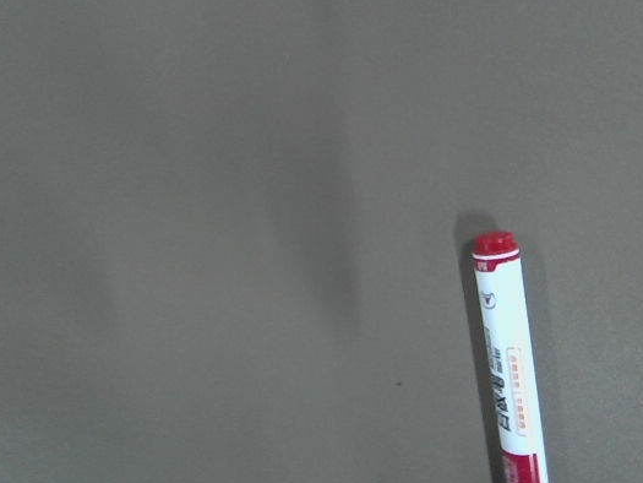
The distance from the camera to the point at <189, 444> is 22.5 centimeters.
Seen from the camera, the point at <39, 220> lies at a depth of 20.9 centimeters.
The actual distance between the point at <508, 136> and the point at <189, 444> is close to 16.7 centimeters.
